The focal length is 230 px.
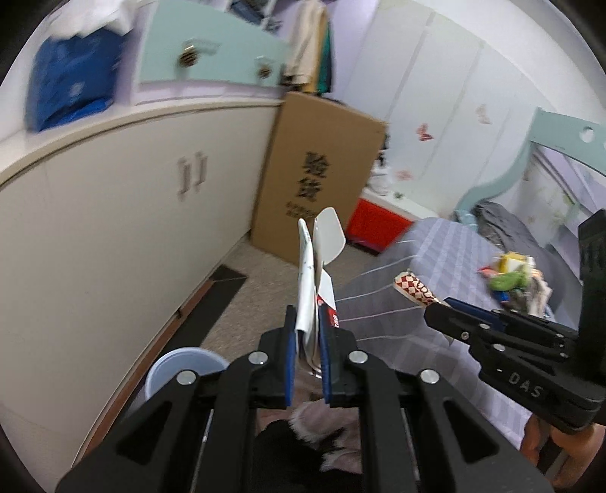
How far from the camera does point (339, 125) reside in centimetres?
81.7

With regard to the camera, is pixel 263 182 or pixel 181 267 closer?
pixel 181 267

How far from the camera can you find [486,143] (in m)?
1.145

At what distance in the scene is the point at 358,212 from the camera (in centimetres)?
138.8

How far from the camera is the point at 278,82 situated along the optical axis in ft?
2.865

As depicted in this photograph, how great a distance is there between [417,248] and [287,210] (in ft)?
2.796

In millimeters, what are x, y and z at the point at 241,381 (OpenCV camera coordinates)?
(-20, 41, 65)

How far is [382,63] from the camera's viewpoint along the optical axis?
1.083 m

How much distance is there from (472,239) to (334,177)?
64.2 centimetres

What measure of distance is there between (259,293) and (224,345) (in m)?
0.312

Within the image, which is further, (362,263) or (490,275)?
(362,263)

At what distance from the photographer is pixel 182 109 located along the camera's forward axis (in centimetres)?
39.6

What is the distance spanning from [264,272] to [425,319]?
1.066 meters

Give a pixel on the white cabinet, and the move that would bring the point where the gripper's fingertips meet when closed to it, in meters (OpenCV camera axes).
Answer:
(113, 212), offset (-0.382, -0.117, 0.217)

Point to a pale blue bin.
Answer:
(178,369)

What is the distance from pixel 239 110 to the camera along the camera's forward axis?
2.029ft

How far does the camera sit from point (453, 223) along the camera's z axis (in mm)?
478

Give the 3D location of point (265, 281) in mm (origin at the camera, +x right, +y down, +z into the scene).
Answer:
(-189, 135, 1123)
